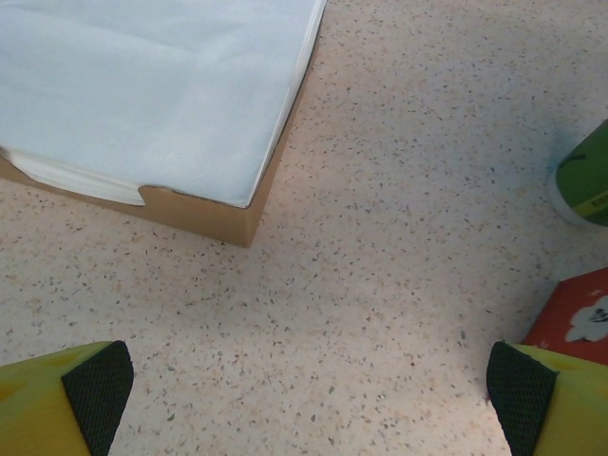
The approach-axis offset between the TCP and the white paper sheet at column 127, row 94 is 16 cm.
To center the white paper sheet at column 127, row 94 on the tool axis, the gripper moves 11 cm left and 4 cm up.
